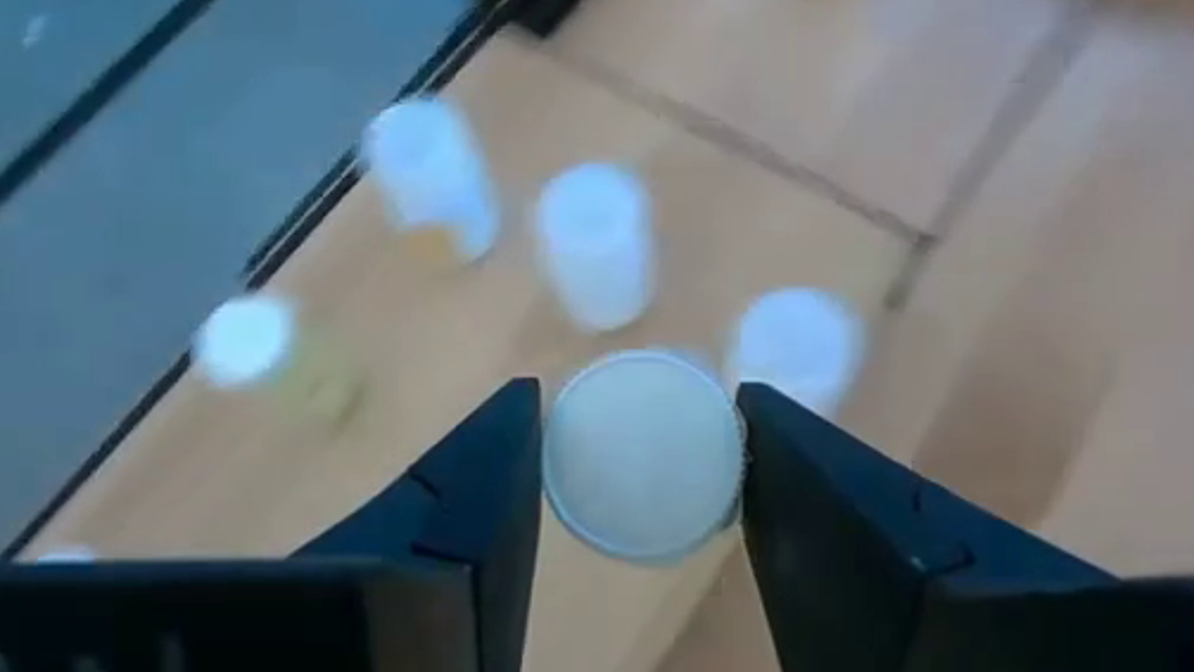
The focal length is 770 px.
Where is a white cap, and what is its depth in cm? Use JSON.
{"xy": [245, 340], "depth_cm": 21.9}
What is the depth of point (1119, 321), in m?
0.298
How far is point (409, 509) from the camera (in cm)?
6.8
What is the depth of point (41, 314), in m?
1.363
